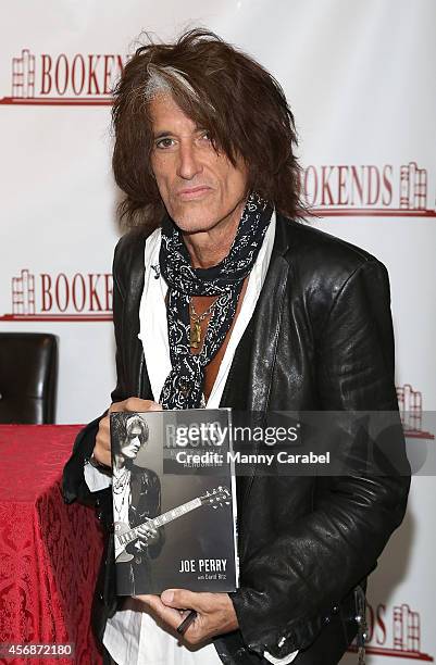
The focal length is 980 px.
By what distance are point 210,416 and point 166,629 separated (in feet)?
1.61

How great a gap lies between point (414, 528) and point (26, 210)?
162 cm

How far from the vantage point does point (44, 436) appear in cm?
215

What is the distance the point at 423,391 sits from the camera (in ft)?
10.1

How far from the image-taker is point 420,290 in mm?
3053

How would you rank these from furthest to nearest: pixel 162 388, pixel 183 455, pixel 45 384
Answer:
pixel 45 384 → pixel 162 388 → pixel 183 455

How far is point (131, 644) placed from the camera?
1720 mm

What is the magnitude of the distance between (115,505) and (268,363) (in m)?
0.35

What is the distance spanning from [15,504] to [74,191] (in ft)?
5.64

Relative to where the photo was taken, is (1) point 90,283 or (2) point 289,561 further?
(1) point 90,283

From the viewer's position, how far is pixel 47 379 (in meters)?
3.01

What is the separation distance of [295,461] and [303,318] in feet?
0.77

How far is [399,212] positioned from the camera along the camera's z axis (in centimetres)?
307

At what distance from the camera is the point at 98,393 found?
327 centimetres

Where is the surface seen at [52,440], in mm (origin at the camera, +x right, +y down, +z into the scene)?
(-357, 234, 2117)

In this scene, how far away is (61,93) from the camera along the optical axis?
3143 mm

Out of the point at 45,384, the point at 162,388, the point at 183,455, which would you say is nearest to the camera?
the point at 183,455

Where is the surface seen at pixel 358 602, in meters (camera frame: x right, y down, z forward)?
(0.24, 0.46, 1.65)

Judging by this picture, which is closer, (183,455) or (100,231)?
(183,455)

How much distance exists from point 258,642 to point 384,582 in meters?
1.77

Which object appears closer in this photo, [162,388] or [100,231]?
[162,388]

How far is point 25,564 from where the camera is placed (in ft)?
5.37

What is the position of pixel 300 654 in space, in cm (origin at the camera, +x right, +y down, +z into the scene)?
(13, 52, 159)
